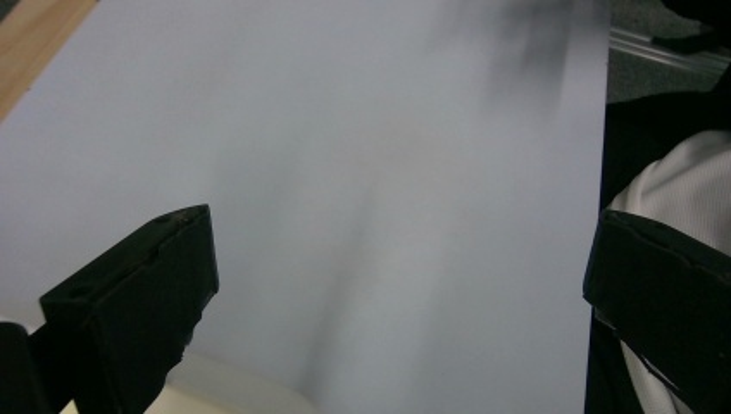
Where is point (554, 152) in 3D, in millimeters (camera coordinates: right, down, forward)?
(166, -48, 329)

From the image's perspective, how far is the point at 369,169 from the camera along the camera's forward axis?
0.313m

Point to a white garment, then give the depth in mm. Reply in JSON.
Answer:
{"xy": [681, 188], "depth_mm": 339}

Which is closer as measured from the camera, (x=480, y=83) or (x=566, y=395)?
(x=566, y=395)

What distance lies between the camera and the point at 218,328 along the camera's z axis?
26.1 centimetres

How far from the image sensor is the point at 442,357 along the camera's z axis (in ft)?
0.862

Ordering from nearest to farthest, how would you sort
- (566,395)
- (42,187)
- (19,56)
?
(566,395), (42,187), (19,56)

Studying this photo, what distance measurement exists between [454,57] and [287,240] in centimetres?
23.7

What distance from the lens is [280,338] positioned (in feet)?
0.857

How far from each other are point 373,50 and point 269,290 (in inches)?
9.49

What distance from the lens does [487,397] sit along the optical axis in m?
0.256

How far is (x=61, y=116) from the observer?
31.4 centimetres

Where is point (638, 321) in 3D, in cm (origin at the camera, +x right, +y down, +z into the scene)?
(5.6, 2.3, 7.6)

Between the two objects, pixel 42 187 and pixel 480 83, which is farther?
pixel 480 83

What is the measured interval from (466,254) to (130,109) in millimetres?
308

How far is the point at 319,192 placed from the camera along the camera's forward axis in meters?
0.303

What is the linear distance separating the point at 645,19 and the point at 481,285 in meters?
1.473

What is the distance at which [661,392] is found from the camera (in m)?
0.286
